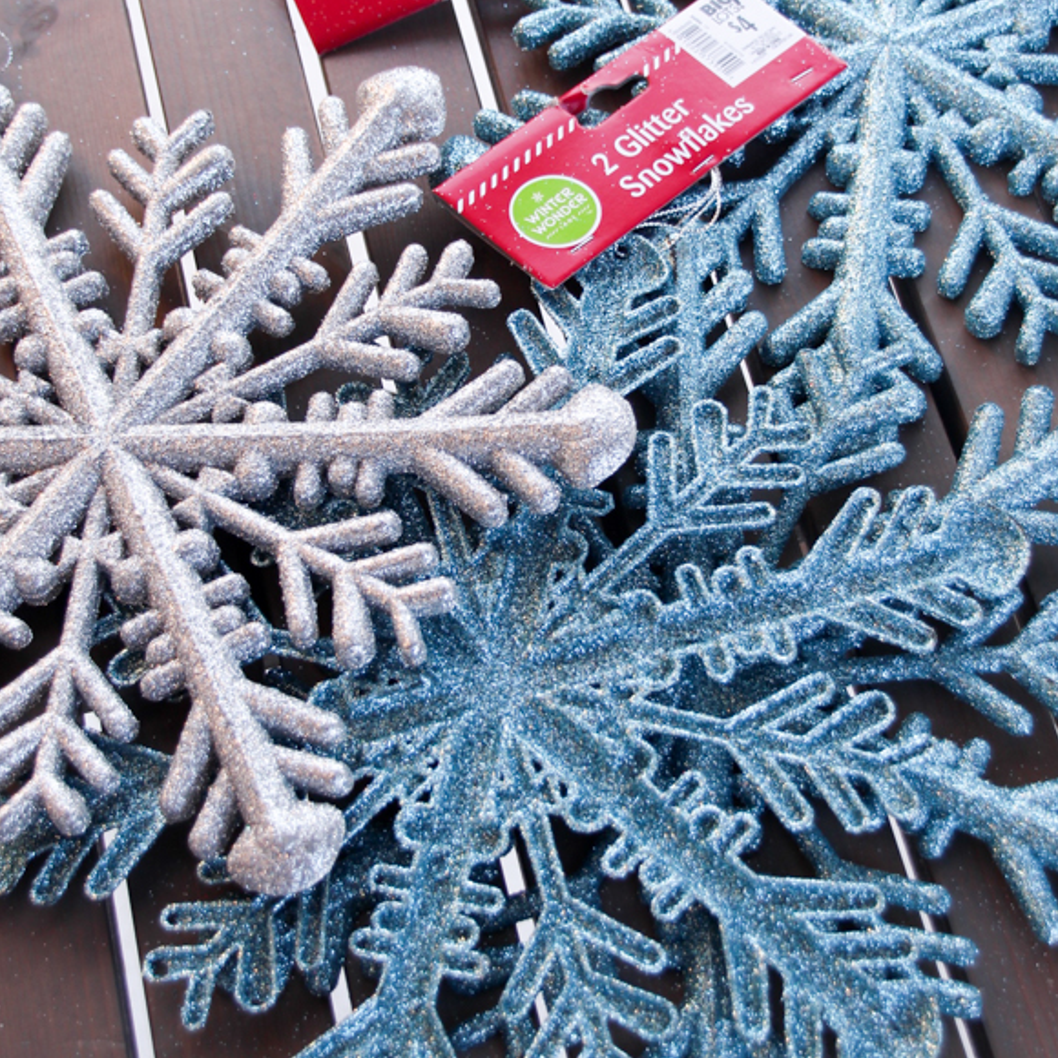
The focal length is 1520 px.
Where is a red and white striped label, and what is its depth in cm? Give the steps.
Pixel: (644, 135)
Edge pixels: (484, 238), (801, 30)
Size in the image = √((801 − 484)² + (238 − 30)²) = 379 px
Actual size ≈ 9.5 cm
Depth = focal length × actual size / size in the image = 1520 × 9.5 / 379 = 38.1 cm
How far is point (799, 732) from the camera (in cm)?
33.5
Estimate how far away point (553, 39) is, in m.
0.425
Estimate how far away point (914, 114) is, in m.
0.407
